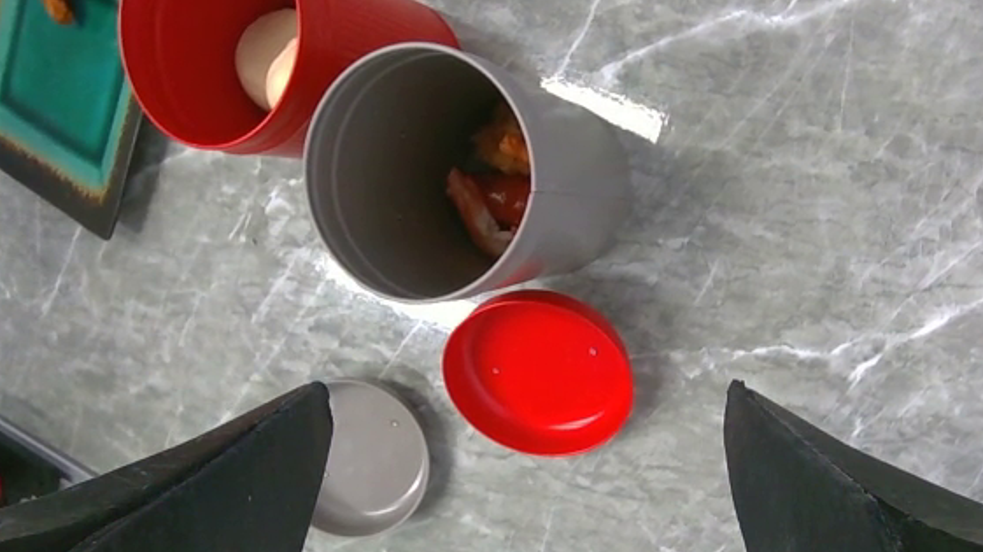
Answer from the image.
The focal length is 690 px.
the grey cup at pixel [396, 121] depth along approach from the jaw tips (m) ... 0.205
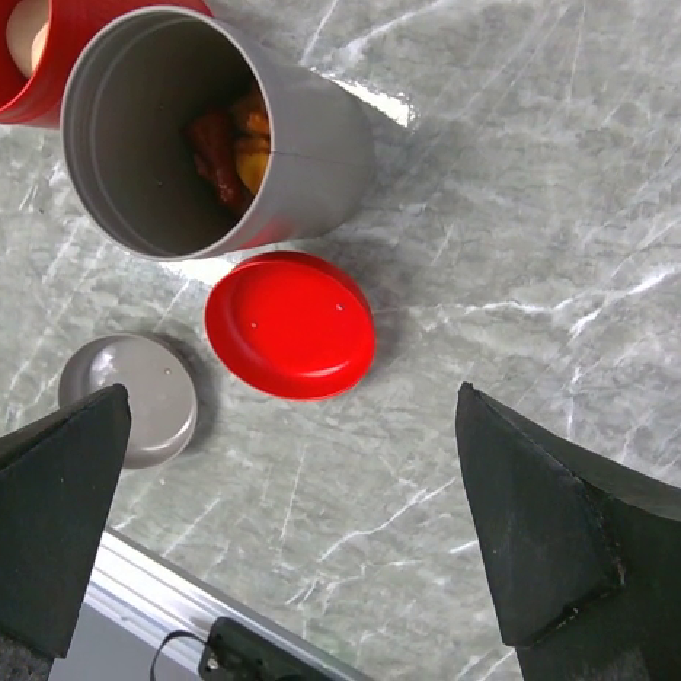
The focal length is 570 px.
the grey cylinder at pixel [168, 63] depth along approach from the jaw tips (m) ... 0.203
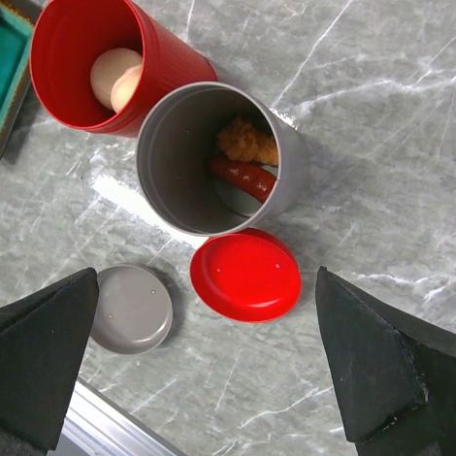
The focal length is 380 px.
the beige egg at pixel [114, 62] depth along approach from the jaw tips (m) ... 0.262
